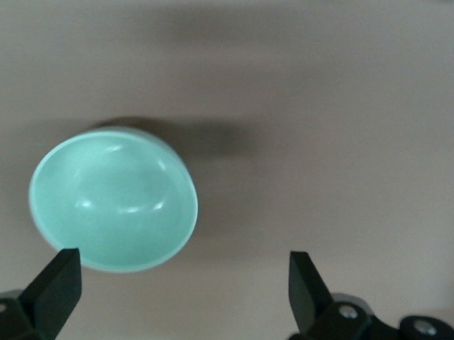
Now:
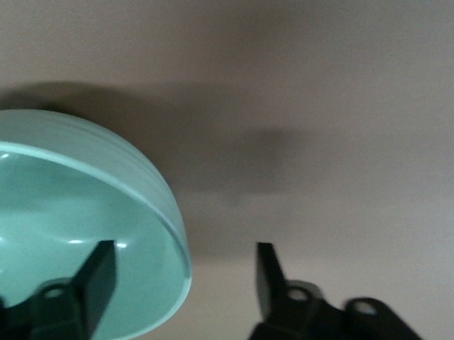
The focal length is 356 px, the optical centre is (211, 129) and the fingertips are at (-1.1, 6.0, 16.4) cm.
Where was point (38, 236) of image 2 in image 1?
[108, 203]
